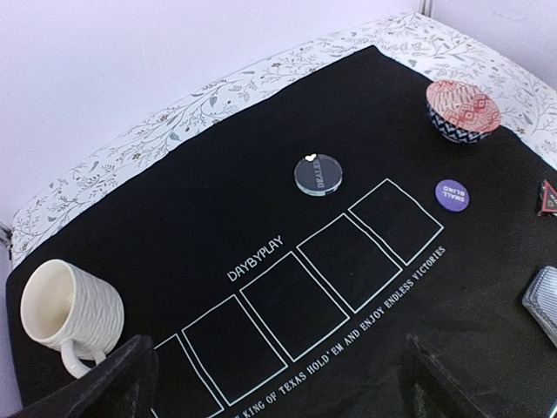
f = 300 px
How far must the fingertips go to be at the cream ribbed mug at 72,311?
The Euclidean distance from the gripper fingertips to the cream ribbed mug at 72,311 is 234 mm.
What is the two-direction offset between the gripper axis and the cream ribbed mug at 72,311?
Aligning the claw with the cream ribbed mug at 72,311 in gripper coordinates takes 191 mm to the left and 98 mm down.
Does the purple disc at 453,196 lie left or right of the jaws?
Relative to the end effector, the purple disc at 453,196 falls on the right.
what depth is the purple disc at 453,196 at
The z-distance from the camera to the purple disc at 453,196 is 326 mm.
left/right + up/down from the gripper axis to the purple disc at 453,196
The in-plane displacement from the gripper axis to the purple disc at 453,196 amounts to 222 mm to the right and 43 mm down.
